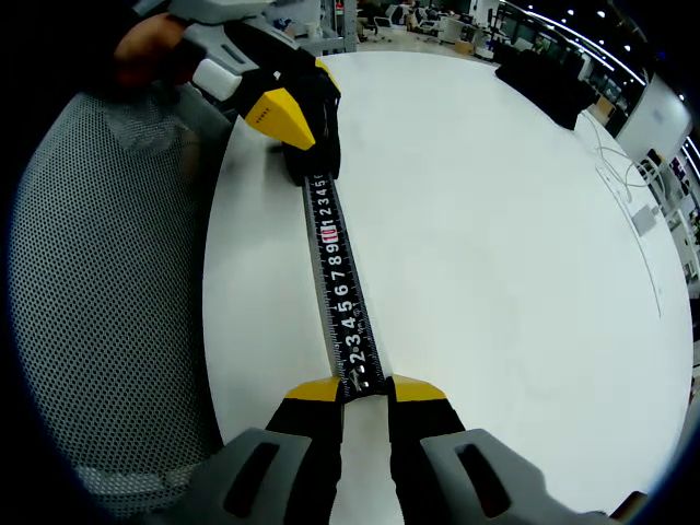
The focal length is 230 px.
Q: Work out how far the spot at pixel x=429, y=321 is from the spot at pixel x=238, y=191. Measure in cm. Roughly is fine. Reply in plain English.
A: The spot at pixel x=429, y=321 and the spot at pixel x=238, y=191 are 19 cm apart.
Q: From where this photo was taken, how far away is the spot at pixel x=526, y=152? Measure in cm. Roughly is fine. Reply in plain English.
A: The distance between the lens and the spot at pixel x=526, y=152 is 21 cm.
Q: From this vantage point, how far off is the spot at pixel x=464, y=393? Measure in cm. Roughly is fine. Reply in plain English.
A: The photo places the spot at pixel x=464, y=393 at a depth of 12 cm.
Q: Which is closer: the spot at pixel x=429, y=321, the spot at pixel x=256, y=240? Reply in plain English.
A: Between the spot at pixel x=429, y=321 and the spot at pixel x=256, y=240, the one that comes first in depth is the spot at pixel x=429, y=321.
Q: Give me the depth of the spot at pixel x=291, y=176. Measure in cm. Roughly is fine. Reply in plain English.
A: Looking through the camera, the spot at pixel x=291, y=176 is about 18 cm away.
